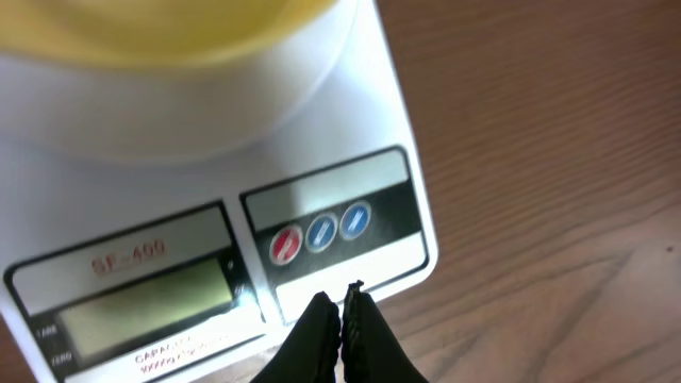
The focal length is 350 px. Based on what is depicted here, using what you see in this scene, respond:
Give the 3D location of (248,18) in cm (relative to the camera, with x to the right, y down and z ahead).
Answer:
(-3.0, -5.5, 10.9)

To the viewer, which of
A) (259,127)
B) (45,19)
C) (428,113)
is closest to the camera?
(45,19)

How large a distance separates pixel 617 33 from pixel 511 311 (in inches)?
6.92

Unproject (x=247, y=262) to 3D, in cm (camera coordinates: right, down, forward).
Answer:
(-3.5, 2.6, 12.6)

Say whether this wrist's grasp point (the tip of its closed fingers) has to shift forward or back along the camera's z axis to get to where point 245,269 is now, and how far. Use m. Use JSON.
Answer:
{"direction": "forward", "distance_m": 0.031}

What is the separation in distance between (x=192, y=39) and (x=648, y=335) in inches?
11.46

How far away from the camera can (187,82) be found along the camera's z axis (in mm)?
106

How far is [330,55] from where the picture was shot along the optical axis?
0.12 m

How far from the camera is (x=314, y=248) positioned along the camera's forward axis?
0.439ft

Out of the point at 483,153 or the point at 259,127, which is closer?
the point at 259,127

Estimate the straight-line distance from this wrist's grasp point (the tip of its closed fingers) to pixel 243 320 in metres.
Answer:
0.05

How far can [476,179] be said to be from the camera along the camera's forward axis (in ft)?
0.58

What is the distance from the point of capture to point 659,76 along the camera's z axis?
214 mm

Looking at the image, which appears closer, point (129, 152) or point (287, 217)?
point (129, 152)

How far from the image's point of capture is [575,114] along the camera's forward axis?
195mm

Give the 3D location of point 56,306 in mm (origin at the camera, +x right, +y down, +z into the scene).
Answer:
(-91, 36, 109)

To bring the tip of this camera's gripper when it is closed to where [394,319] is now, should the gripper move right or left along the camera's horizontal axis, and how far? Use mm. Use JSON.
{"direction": "right", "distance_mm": 25}

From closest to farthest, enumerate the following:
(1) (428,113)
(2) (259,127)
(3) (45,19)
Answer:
(3) (45,19)
(2) (259,127)
(1) (428,113)

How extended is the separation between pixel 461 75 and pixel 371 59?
0.06 m

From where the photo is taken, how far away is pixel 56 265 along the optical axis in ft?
0.35

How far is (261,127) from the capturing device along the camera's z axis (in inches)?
4.79

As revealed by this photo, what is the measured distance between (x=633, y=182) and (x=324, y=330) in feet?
0.75

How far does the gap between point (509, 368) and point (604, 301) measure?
0.07 m

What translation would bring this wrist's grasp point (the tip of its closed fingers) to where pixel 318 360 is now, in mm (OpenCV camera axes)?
(-4, -3, -33)

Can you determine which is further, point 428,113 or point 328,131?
point 428,113

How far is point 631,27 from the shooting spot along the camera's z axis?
0.679 feet

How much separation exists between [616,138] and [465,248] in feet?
0.40
